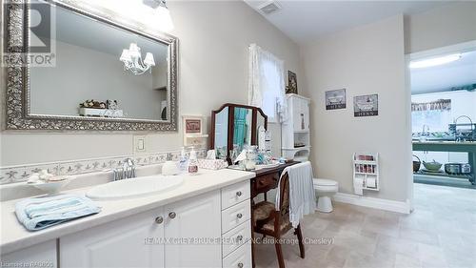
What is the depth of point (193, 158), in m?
1.53
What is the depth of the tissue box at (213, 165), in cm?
172.4
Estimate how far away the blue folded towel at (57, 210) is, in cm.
75.5
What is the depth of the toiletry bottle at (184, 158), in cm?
156.2
